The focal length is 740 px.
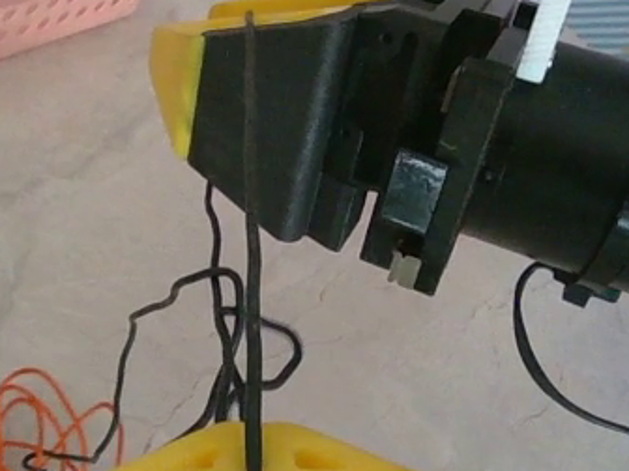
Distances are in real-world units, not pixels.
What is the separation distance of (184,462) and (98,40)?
38.7 cm

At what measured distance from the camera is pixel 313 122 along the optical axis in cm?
17.2

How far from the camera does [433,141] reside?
174mm

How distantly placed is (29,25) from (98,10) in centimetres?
5.9

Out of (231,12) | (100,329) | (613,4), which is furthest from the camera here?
(613,4)

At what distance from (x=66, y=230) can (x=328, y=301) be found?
0.146 metres

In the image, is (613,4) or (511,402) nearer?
(511,402)

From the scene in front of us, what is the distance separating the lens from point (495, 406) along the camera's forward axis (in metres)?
0.429

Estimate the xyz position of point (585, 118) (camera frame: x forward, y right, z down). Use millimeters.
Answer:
(171, 61, -27)

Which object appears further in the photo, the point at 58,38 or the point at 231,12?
the point at 58,38

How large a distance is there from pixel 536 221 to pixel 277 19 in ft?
0.258

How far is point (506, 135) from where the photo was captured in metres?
0.174

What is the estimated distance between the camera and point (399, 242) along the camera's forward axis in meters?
0.181

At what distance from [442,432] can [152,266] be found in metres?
0.174

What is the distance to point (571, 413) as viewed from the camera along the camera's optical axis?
462mm

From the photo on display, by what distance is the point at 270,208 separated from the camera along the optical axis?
0.186 meters

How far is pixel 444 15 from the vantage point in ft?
0.543

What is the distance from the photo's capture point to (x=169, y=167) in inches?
15.55

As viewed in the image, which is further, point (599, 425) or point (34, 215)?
point (599, 425)

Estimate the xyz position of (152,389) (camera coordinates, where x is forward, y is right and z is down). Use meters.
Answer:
(0.314, -0.070, 0.066)

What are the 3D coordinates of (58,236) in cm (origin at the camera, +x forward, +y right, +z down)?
(33.1, -11.8, 0.0)

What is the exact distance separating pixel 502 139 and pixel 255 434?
0.111m

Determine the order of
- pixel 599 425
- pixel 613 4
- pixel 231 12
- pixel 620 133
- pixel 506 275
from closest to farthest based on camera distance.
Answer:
pixel 620 133 → pixel 231 12 → pixel 599 425 → pixel 506 275 → pixel 613 4
